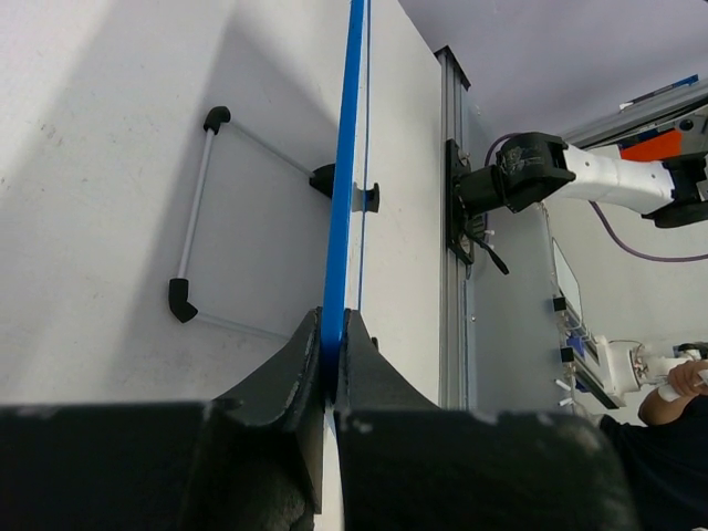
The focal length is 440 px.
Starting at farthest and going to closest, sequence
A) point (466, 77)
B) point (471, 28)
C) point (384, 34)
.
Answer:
point (466, 77) → point (471, 28) → point (384, 34)

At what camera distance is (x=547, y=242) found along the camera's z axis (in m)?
1.071

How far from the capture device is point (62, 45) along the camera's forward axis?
23.1cm

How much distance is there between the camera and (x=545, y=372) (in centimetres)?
79.8

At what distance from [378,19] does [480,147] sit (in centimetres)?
32.4

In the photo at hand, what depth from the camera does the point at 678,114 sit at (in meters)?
0.793

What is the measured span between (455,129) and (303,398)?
27.77 inches

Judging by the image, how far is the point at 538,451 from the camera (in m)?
0.036

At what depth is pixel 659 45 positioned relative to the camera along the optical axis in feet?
2.358

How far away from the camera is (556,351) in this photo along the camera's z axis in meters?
0.899

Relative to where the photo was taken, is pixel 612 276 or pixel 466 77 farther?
pixel 612 276

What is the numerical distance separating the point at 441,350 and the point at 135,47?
400mm

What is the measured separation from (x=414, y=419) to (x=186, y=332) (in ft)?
0.770

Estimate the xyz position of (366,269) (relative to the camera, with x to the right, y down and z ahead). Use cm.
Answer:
(1.4, -0.1, 41.0)

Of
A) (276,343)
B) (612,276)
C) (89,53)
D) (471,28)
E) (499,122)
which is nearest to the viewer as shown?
(89,53)

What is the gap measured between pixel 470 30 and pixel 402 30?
0.561 feet

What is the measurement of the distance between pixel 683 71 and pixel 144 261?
92.8cm

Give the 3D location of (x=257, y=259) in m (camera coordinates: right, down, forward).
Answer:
(-0.066, -0.008, 0.305)

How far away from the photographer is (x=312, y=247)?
0.356 m

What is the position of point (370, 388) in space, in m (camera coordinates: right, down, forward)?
(0.003, 0.022, 0.083)

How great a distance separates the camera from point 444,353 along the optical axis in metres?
0.495

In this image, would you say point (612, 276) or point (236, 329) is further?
point (612, 276)

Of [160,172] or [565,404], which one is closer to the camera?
[160,172]
